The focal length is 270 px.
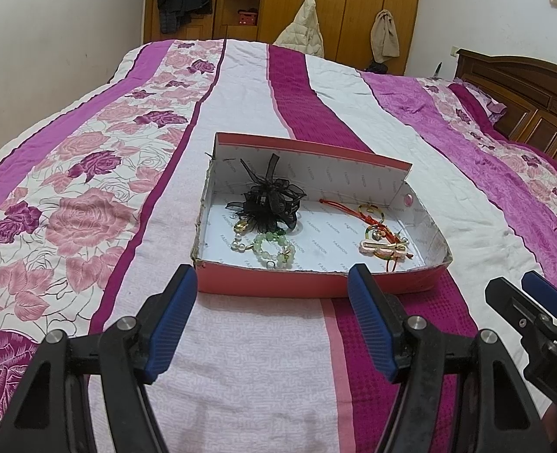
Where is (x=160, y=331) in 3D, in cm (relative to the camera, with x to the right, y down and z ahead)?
(-3.6, 3.3, 7.3)

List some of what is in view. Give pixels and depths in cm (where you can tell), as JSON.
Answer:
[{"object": "shallow pink cardboard box", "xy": [275, 289], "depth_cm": 23.0}, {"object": "black ribbon hair clip", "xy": [270, 200], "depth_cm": 29.1}, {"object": "red corded charm", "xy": [366, 217], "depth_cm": 35.1}, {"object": "pale green bead bracelet", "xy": [275, 250]}]

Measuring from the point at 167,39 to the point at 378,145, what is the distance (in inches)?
115.95

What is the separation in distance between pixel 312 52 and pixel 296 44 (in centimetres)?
17.7

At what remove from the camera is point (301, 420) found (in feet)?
0.525

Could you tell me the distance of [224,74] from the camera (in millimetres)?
870

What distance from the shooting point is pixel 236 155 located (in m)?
0.310

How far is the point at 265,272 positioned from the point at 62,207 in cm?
28.4

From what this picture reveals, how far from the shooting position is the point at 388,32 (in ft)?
6.309

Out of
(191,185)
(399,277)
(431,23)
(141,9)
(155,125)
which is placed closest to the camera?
(399,277)

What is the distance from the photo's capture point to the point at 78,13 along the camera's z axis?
1049 mm

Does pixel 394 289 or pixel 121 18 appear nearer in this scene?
pixel 394 289

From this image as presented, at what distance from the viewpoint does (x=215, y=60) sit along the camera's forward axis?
922 millimetres

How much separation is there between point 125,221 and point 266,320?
0.654 ft

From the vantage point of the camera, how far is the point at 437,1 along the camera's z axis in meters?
1.469

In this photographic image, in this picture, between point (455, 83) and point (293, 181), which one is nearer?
point (293, 181)

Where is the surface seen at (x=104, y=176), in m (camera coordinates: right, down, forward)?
(-0.244, -0.065, 0.312)

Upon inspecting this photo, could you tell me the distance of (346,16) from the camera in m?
1.886
